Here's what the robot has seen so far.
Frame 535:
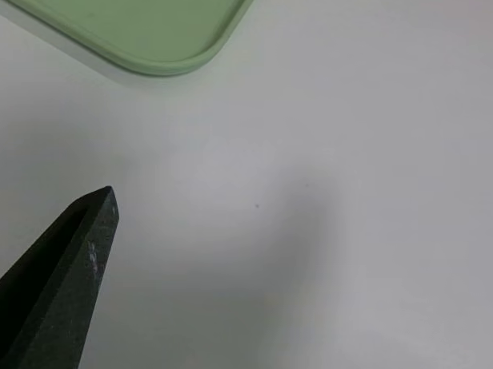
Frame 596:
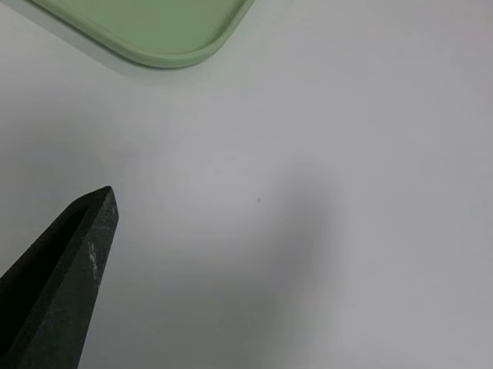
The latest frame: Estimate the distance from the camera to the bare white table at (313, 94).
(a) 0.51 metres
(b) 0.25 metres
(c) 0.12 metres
b
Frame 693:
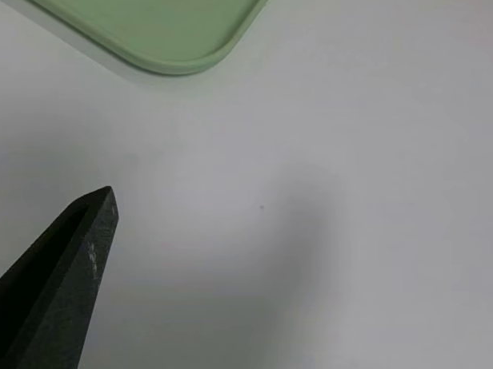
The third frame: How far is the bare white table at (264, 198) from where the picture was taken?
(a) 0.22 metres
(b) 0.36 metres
a
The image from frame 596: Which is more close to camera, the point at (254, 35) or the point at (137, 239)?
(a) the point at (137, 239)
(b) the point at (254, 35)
a
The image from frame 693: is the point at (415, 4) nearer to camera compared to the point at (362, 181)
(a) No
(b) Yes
a
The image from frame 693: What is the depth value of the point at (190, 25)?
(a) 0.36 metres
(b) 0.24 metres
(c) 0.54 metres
b
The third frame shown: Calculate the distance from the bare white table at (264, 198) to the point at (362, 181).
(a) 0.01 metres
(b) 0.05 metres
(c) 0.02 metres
b
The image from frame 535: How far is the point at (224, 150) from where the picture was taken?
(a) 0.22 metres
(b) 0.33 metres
a
